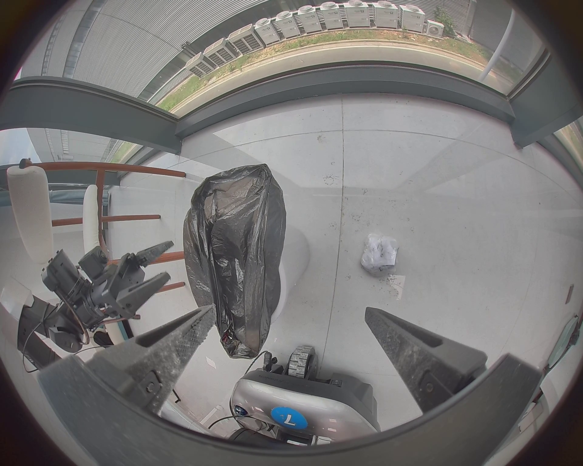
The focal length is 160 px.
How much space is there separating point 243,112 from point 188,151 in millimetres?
357

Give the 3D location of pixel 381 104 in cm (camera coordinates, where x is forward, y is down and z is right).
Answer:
(34.4, -38.2, 26.9)

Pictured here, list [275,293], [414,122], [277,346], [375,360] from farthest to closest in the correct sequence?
[277,346] → [375,360] → [414,122] → [275,293]

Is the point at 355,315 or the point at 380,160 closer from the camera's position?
the point at 380,160

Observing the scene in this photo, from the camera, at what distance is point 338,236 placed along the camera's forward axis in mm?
429

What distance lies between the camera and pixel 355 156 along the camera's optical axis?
1.290 feet

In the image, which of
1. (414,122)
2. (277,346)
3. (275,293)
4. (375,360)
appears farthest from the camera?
(277,346)

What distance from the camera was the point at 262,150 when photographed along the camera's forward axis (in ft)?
1.620

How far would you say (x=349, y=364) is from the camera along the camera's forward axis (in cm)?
44.0

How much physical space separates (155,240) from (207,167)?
25.26 inches

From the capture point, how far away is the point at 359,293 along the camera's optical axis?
0.419 m

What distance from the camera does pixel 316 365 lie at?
447 mm

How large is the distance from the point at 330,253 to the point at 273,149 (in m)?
0.376

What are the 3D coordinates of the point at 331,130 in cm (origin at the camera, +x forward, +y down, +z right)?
(40.9, -30.3, 12.0)

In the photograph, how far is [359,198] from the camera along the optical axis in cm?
40.0

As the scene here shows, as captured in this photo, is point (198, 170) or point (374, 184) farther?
point (198, 170)

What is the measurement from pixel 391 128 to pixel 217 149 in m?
0.630

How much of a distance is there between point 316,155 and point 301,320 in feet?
1.726

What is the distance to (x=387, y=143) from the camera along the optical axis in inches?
14.03

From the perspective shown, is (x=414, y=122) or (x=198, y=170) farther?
(x=198, y=170)

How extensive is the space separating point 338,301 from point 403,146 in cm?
48.2

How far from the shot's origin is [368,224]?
1.305 feet

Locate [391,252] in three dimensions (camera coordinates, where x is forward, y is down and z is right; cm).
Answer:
(30.3, 4.1, 21.6)
